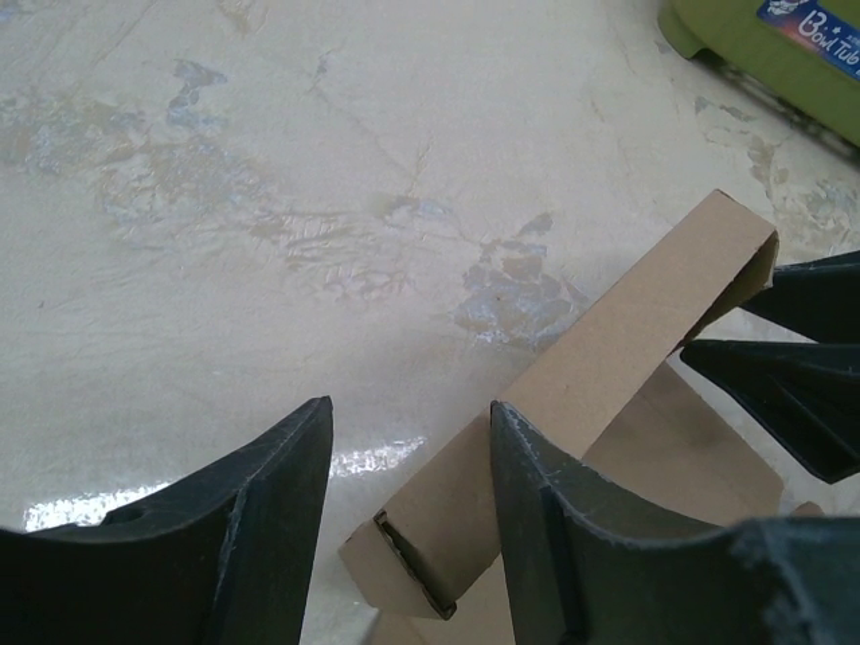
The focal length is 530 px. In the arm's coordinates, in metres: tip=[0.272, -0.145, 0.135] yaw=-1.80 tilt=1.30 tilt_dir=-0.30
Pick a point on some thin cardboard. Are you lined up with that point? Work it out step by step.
Thin cardboard: pixel (598, 393)
Going straight down, the gripper lands at: (356, 484)
Error right in the picture ≈ 0.061 m
Error up in the picture ≈ 0.010 m
Picture right, in the arm's axes = (cos(yaw), sin(yaw)) = (cos(-1.80), sin(-1.80)) = (-0.227, -0.974)
Picture up, in the arm's axes = (-sin(yaw), cos(yaw)) = (0.974, -0.227)
Move = error right · picture right + error up · picture up = 0.061 · (-0.227, -0.974) + 0.010 · (0.974, -0.227) = (-0.004, -0.062) m
Goal = tip + move = (0.272, -0.145) + (-0.004, -0.062) = (0.268, -0.207) m
Length of the move = √((-0.004)² + (-0.062)²) = 0.062 m
Lined up (within 0.02 m)? 0.062 ≥ 0.02, so no
